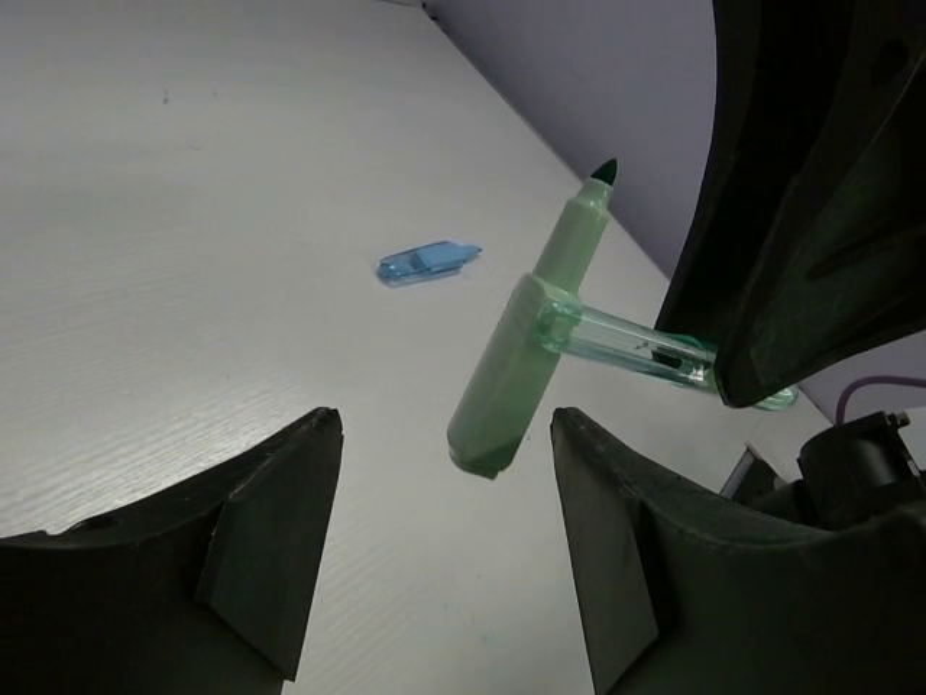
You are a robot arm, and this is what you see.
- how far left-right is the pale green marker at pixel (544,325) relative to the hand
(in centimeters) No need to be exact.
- 2 cm right
